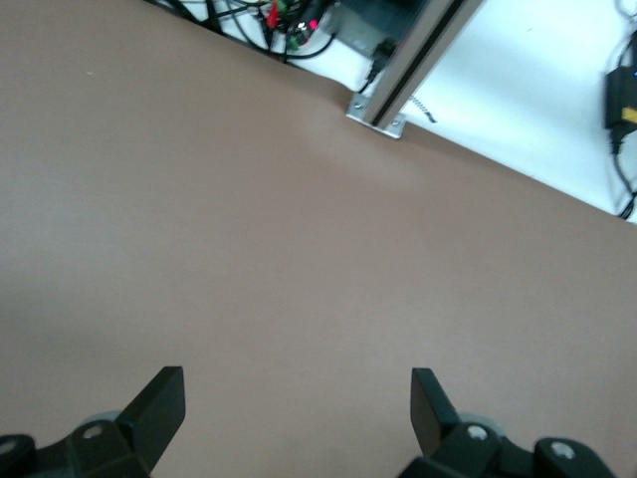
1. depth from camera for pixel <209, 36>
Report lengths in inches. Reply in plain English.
It's about 20.3 inches away.
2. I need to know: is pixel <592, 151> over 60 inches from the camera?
no
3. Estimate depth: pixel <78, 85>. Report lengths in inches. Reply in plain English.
I'd estimate 18.5 inches.
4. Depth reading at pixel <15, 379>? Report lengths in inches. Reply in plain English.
About 15.6 inches.
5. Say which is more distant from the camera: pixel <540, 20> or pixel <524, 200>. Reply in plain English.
Pixel <540, 20> is deeper.
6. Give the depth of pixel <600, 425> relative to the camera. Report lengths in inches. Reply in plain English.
Estimated at 20.6 inches.
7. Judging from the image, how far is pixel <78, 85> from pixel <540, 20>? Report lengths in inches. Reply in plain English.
Close to 28.8 inches.
